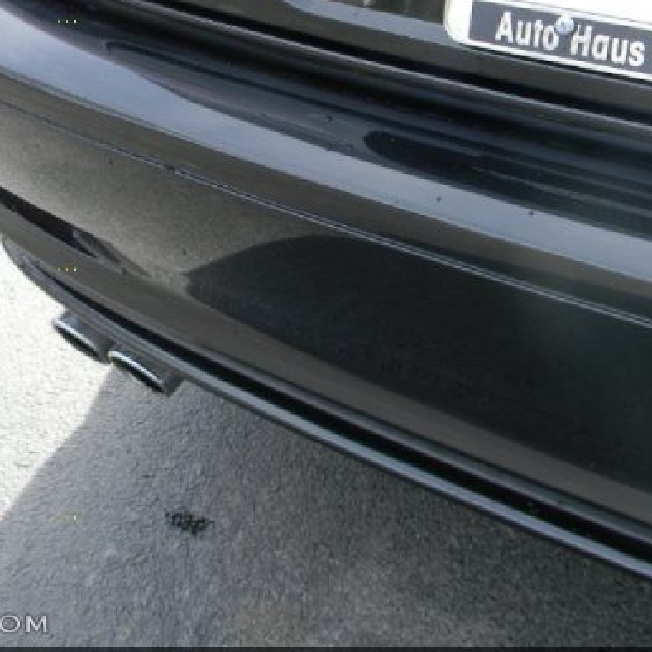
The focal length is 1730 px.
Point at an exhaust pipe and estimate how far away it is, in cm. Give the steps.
Location: (113, 353)
Opposite edges: (53, 320), (176, 388)
Span in pixels = √((176 - 53)² + (388 - 320)²) = 141 px
True span ≈ 15.3 cm
Distance from the camera = focal length · true span / span in pixels = 1730 · 15.3 / 141 = 187.7 cm
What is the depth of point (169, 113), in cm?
158.8
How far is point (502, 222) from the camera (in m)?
1.449
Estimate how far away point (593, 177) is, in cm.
145.6
